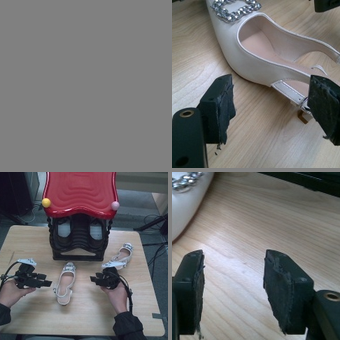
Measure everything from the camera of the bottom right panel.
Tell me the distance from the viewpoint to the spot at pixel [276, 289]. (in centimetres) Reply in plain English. Along the camera's viewing axis, the spot at pixel [276, 289] is 8.9 cm out.
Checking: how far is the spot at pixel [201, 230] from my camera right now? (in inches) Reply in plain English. The camera sees the spot at pixel [201, 230] at a depth of 7.3 in.
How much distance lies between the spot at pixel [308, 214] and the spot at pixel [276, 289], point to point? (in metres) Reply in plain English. The 3D distance between the spot at pixel [308, 214] and the spot at pixel [276, 289] comes to 0.115 m.
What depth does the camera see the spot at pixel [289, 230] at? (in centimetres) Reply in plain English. Relative to the camera, the spot at pixel [289, 230] sits at a depth of 17.9 cm.
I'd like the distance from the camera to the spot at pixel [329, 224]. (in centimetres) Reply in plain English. The depth of the spot at pixel [329, 224] is 17.8 cm.
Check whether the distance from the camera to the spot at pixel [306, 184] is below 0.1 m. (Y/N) N
